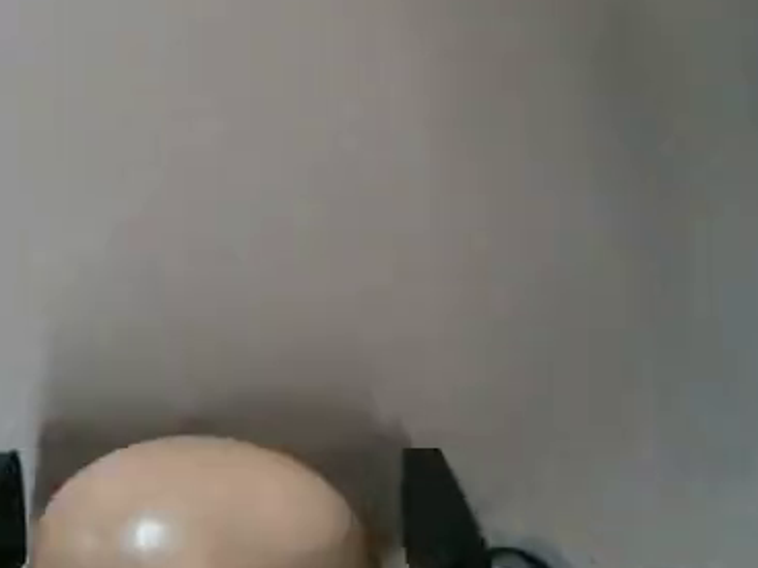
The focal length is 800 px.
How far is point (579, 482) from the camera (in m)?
0.146
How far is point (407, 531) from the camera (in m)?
0.133
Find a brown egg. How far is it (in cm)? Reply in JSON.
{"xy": [193, 556], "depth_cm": 12.7}
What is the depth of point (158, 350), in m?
0.157
